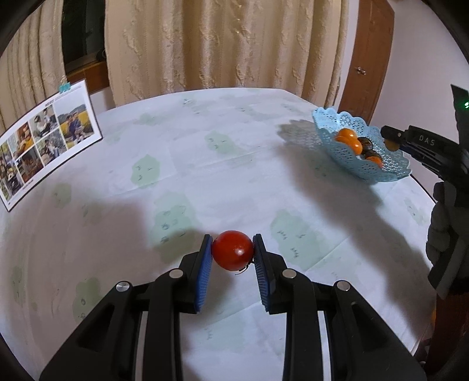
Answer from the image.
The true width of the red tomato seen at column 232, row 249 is 1.0 inches.
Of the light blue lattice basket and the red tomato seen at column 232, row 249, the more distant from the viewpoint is the light blue lattice basket.
